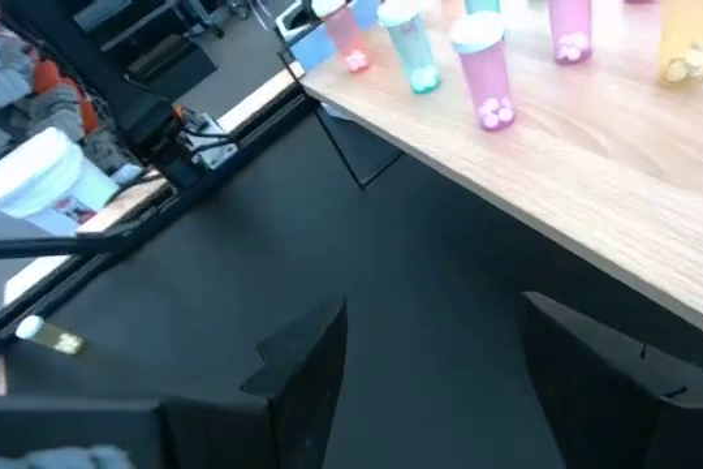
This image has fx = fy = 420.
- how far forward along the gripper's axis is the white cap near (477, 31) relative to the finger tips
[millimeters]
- 144 millimeters
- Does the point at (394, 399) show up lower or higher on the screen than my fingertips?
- Lower
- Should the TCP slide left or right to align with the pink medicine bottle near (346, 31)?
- Left
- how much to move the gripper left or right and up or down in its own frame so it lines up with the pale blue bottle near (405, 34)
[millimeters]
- Left 1 millimeter, up 83 millimeters
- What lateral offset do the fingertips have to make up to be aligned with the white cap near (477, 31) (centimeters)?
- Right 3.4 centimeters
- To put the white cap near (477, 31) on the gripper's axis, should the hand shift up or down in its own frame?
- Up
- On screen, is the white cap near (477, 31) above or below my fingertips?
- Above
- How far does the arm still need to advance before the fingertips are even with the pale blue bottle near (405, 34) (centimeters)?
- 20.6 centimeters
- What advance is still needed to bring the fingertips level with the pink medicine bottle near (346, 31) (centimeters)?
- 28.1 centimeters
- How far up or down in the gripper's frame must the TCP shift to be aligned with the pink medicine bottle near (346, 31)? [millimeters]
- Up 92 millimeters
